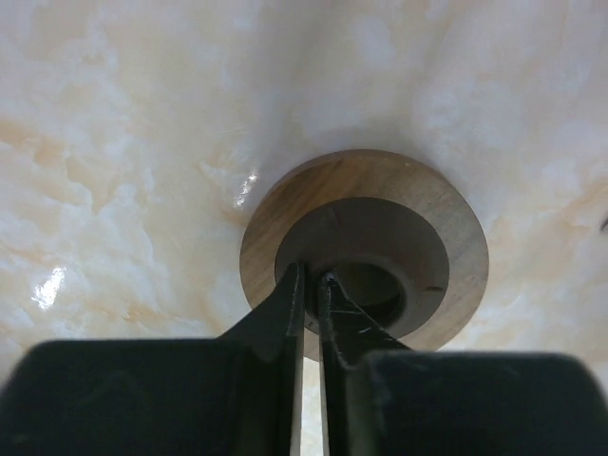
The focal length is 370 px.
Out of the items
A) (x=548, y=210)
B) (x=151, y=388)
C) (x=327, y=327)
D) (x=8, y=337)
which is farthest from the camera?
(x=8, y=337)

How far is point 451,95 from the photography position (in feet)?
0.44

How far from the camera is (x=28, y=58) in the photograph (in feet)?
0.42

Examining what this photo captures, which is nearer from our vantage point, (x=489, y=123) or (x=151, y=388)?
(x=151, y=388)

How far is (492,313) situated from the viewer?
0.18 m

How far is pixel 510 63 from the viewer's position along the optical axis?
12.9 cm

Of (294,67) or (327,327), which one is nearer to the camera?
(327,327)

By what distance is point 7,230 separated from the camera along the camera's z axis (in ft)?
0.52

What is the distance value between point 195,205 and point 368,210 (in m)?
0.07

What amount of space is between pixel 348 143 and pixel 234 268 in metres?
0.07

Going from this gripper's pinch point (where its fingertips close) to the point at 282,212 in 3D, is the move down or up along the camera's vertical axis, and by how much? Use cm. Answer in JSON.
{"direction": "up", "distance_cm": 2.6}

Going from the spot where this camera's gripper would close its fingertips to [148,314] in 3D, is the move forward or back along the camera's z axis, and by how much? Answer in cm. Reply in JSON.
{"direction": "forward", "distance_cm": 2.8}

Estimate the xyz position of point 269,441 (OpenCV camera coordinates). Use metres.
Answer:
(-0.006, 0.034, 0.059)

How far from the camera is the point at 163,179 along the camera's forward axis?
14.8 centimetres

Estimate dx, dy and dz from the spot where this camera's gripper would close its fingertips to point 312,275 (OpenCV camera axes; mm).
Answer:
(0, -1, -10)

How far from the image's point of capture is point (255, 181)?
0.486 ft

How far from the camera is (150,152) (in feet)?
0.47

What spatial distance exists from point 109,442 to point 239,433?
0.042ft

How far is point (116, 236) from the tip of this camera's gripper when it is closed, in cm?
8.6

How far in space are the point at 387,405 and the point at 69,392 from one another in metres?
0.03

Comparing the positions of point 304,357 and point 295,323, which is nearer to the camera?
point 295,323

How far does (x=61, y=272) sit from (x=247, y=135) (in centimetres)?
10.8

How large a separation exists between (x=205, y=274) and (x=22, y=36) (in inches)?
4.27

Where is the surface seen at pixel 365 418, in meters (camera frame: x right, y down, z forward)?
(0.006, 0.019, 0.038)

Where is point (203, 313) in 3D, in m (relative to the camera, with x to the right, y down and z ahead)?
(-0.050, 0.040, 0.176)

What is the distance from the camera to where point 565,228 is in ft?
0.51

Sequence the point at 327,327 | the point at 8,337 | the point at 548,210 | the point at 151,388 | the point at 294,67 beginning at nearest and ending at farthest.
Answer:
the point at 151,388
the point at 327,327
the point at 294,67
the point at 548,210
the point at 8,337
